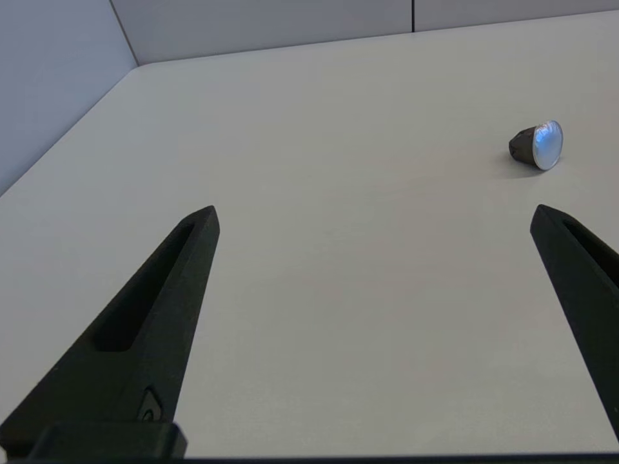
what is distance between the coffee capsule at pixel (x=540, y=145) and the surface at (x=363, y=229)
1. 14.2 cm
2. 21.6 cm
1
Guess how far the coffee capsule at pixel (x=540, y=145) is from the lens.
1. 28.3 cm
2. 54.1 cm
1
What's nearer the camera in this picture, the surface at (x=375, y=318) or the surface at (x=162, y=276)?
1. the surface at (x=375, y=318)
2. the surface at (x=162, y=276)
2
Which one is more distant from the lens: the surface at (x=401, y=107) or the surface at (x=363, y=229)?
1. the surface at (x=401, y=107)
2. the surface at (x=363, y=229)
1
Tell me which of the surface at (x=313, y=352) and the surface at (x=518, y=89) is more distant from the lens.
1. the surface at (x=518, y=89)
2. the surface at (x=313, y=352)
1
